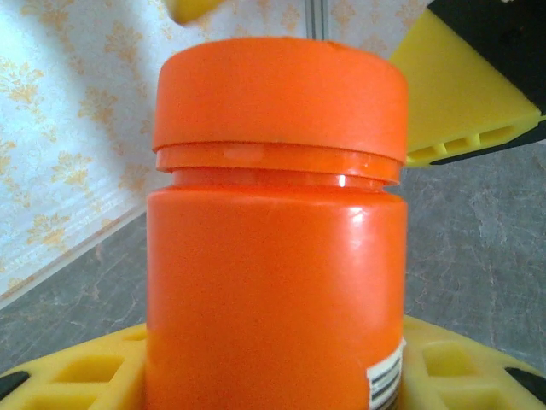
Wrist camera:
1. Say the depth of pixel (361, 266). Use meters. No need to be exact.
0.05m
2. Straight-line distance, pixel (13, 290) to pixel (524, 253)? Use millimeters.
640mm
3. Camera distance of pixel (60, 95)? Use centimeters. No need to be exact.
43cm
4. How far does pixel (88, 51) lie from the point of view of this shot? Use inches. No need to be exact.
17in
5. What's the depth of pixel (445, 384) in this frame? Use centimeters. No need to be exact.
6cm
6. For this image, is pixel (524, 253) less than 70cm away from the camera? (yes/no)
Yes
